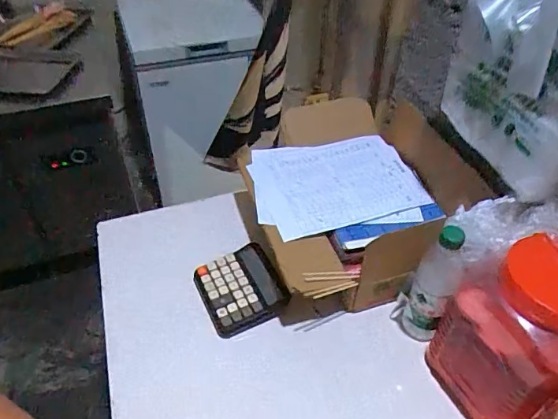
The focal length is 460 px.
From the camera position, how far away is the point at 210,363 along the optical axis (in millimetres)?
758

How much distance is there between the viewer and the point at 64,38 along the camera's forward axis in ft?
5.03

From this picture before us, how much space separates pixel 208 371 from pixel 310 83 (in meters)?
1.22

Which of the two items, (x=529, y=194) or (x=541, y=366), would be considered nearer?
(x=541, y=366)

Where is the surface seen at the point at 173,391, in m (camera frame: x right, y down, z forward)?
(-0.162, 0.280, 0.716)

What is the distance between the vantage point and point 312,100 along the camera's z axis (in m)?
1.88

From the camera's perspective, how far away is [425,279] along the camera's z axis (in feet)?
2.23

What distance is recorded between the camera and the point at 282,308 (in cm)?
75.9

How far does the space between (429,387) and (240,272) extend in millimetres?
350

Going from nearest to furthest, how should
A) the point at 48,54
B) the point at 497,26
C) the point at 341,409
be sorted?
the point at 497,26 < the point at 341,409 < the point at 48,54

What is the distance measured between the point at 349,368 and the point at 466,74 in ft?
1.68

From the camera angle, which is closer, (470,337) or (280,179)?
(470,337)

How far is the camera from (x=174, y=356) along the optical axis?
2.504 feet

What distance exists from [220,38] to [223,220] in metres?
0.76

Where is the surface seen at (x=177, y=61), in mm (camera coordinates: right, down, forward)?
(-340, -496, 1557)

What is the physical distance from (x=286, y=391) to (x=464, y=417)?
258 millimetres

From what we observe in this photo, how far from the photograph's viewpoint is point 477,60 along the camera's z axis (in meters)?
0.72

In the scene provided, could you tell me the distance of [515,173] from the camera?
25.55 inches

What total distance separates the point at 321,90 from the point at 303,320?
119.4 centimetres

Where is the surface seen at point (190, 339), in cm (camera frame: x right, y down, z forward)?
(-15.1, 22.1, 79.1)

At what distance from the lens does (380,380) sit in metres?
0.70

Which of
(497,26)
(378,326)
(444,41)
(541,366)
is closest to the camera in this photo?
(541,366)

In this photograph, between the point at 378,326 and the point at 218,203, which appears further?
the point at 218,203
